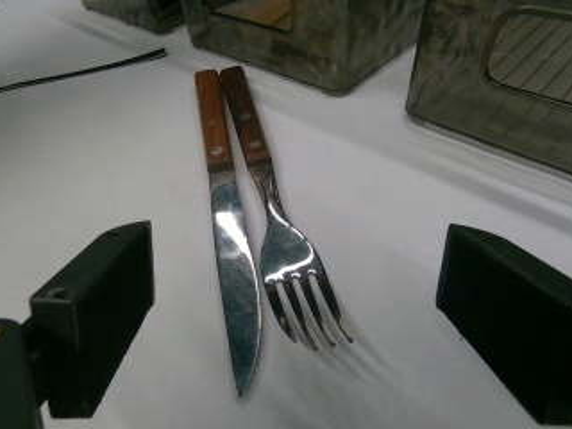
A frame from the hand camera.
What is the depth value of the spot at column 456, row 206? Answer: 0.169 m.
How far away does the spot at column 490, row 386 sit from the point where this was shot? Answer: 0.119 m.
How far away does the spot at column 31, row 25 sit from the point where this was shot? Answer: 0.381 m.
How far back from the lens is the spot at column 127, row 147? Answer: 0.219 m.
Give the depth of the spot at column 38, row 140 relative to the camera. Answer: 0.233 m.
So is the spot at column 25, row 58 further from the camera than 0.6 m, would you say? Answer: No.
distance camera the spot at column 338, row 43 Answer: 0.214 m.
